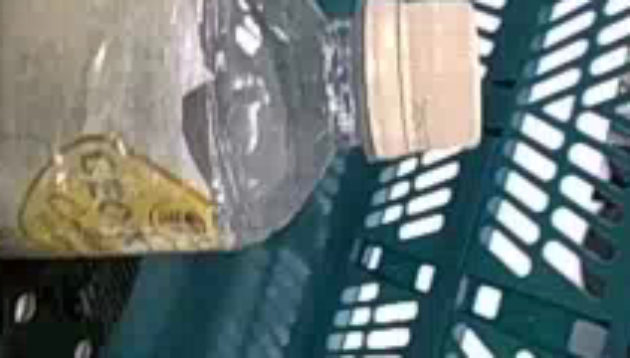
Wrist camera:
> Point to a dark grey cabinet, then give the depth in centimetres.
There isn't a dark grey cabinet in this view.
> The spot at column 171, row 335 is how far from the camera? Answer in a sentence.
Relative to the camera, the spot at column 171, row 335 sits at a depth of 35.4 cm.
